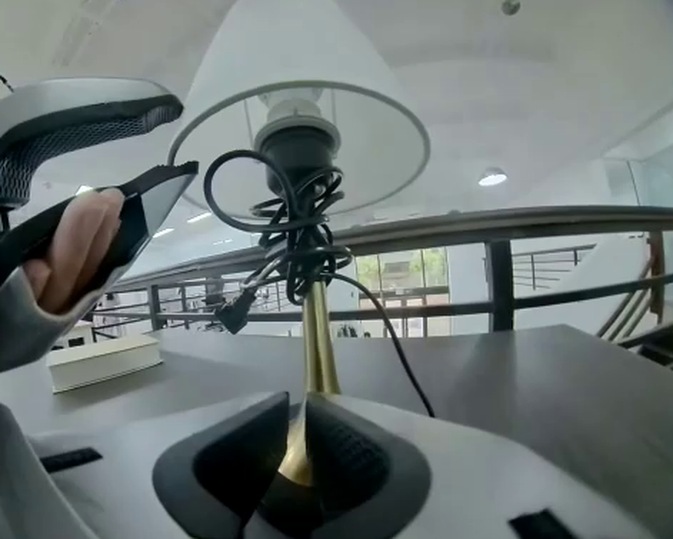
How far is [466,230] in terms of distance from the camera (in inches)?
19.35

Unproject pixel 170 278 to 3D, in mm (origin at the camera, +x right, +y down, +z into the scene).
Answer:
(-740, 31, 798)

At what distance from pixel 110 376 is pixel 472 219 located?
818mm

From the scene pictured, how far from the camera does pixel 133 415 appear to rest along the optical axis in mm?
157

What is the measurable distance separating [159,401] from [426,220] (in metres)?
0.630

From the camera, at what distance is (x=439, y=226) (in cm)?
50.7

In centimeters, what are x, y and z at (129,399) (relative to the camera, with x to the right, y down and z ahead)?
(-28.1, 18.1, 18.5)

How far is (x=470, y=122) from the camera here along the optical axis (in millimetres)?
2877

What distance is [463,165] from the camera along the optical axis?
375.4cm

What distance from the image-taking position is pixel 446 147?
11.279ft

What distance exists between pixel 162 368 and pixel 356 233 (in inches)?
21.35

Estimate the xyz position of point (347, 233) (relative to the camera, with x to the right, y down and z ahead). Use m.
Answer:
(0.031, -0.096, 0.579)

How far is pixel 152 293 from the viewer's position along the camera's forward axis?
831mm

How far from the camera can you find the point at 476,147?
338.7 centimetres

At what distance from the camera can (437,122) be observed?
9.625 feet
